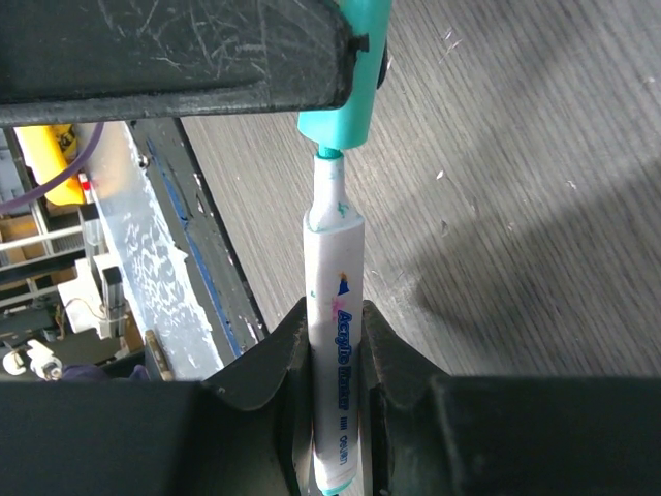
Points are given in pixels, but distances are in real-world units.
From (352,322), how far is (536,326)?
0.047 meters

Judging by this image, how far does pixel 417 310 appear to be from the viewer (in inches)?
5.73

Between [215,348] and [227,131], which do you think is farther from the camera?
[215,348]

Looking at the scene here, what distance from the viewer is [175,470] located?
3.3 centimetres

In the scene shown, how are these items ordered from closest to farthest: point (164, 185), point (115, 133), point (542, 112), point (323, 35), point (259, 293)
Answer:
point (323, 35) → point (542, 112) → point (259, 293) → point (164, 185) → point (115, 133)

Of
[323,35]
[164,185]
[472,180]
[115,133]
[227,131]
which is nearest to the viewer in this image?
[323,35]

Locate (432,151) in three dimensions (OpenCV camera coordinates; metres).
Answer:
(0.028, -0.026, 0.121)

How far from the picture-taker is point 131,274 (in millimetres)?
643

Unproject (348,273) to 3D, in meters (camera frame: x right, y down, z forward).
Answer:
(0.004, 0.005, 0.096)

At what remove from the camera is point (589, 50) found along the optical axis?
8.2 centimetres

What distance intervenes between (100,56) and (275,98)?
0.102 feet

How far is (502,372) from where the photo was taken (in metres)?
0.123

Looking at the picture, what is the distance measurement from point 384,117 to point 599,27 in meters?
0.063

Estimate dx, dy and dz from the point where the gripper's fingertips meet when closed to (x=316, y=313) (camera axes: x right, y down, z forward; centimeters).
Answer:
(-0.5, -0.5, -5.0)

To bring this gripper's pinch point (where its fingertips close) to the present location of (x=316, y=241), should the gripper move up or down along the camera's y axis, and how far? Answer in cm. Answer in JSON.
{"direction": "up", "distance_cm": 2.1}

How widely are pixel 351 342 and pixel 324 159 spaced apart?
44 mm

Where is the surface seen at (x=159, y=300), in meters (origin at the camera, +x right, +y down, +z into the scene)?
(-0.194, 0.060, 0.514)

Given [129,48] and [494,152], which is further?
[494,152]

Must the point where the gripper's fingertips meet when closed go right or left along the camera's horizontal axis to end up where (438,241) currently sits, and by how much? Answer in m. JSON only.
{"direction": "right", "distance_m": 0.030}

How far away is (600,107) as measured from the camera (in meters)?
0.083

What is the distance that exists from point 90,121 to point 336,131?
0.132ft

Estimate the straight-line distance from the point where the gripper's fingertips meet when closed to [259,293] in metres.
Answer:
0.119

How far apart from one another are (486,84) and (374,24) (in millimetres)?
48

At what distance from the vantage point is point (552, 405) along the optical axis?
0.032 meters

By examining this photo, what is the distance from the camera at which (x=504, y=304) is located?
0.380 ft

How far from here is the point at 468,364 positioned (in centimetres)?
13.3

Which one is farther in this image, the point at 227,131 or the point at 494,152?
the point at 227,131
